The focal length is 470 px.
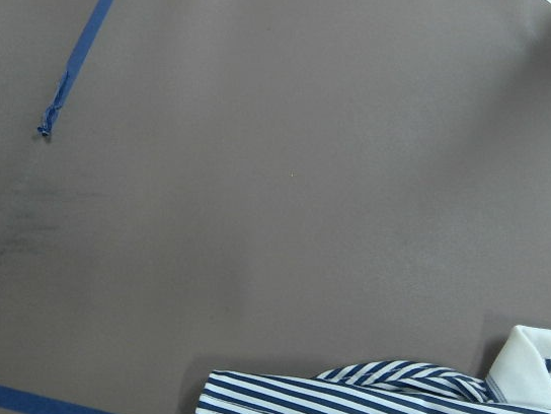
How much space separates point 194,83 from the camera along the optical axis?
330 mm

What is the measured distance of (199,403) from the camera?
0.804ft

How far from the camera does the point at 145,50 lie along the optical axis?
0.33 metres

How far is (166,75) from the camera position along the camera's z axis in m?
0.33

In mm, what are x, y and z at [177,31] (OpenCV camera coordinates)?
(-72, -128, 345)

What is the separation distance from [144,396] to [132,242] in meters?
0.09

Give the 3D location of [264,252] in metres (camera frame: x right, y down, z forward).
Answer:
(-0.007, 0.028, 0.292)

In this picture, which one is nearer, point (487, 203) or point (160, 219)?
point (160, 219)

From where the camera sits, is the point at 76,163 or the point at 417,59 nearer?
the point at 76,163

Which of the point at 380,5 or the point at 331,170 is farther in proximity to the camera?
the point at 380,5

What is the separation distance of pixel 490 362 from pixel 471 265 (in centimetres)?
6.1

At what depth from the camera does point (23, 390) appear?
0.24 metres

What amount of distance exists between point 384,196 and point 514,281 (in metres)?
0.10

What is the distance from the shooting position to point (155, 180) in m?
0.30

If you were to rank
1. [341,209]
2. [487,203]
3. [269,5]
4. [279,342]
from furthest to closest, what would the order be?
[269,5] > [487,203] > [341,209] > [279,342]

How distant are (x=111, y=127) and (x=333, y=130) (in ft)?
0.50

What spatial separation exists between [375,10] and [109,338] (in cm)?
31.7

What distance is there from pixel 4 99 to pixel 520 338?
35.3 centimetres

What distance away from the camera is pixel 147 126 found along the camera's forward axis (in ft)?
1.02

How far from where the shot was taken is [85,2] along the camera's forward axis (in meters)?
0.34

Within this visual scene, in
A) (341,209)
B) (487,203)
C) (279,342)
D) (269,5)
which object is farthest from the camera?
(269,5)

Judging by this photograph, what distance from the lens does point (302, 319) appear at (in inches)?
11.00

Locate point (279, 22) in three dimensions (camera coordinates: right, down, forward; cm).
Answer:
(0.3, -14.2, 36.5)
